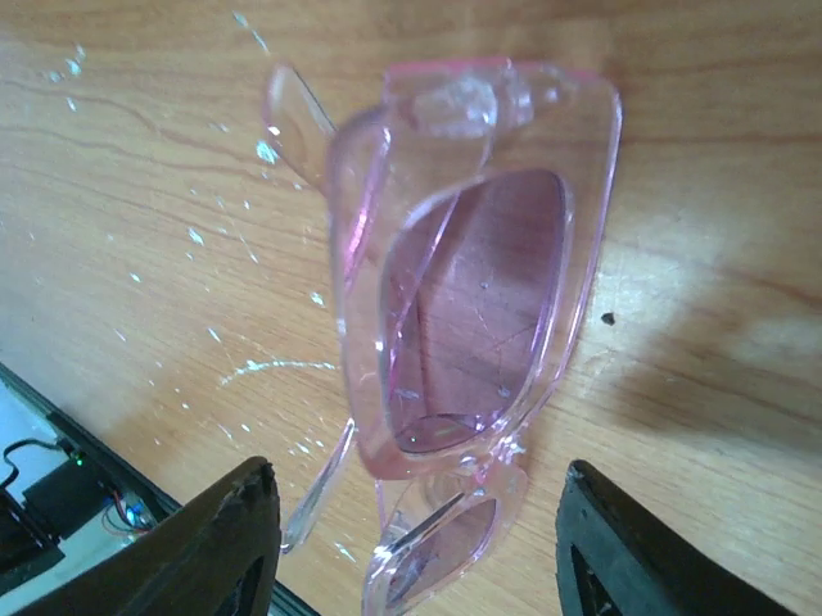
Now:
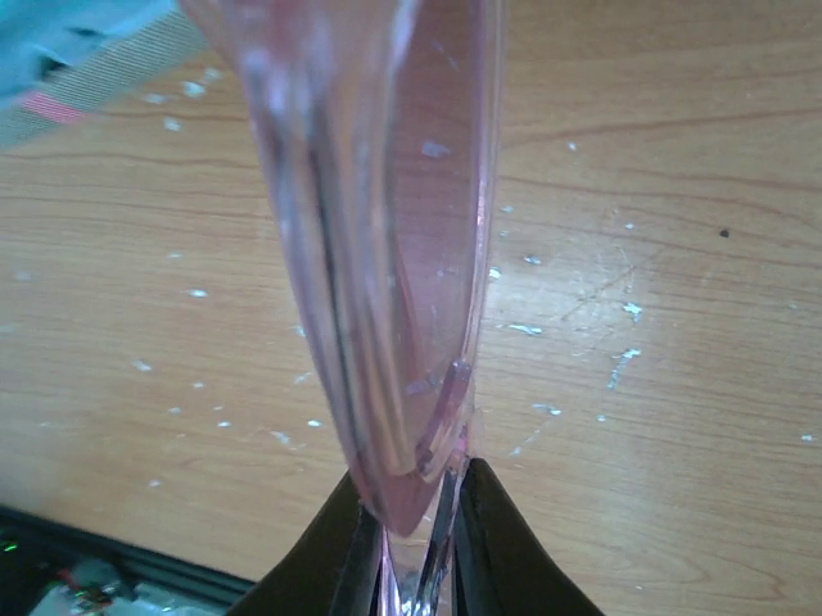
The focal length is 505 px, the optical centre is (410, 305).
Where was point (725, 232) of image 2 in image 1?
[610, 315]
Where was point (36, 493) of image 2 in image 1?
[95, 423]
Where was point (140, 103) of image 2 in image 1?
[47, 81]
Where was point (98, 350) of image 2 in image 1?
[92, 314]
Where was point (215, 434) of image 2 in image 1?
[182, 413]
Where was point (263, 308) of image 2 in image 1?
[181, 304]
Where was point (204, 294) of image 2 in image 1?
[140, 280]
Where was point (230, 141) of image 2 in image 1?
[113, 127]
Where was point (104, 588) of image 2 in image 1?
[141, 518]
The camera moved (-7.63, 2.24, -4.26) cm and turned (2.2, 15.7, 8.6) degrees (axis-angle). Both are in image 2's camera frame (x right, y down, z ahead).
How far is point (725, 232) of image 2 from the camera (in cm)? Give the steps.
Same point in image 1: (610, 315)
Lens distortion: small
Without the rotation = (610, 315) rotated by (-2.2, -15.7, -8.6) degrees = (463, 315)
Shift in x = 463 - 725 = -262 px
Pixels from centre = 463 - 410 = 53 px
Depth = (focal length * move right - pixels from centre * move ahead) / shift = (505 * (-7.63) - 53 * (-4.26)) / (-262) = (-3853.15 - (-225.78)) / (-262) = -3627.37 / (-262) = 13.8 cm
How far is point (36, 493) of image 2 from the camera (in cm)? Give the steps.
Same point in image 1: (95, 423)
Lens distortion: small
Without the rotation = (95, 423) rotated by (-2.2, -15.7, -8.6) degrees = (-118, 547)
Shift in x = -118 - 36 = -154 px
Pixels from centre = -118 - 410 = -528 px
Depth = (focal length * move right - pixels from centre * move ahead) / shift = (505 * (-7.63) - (-528) * (-4.26)) / (-154) = (-3853.15 - 2249.28) / (-154) = -6102.43 / (-154) = 39.6 cm
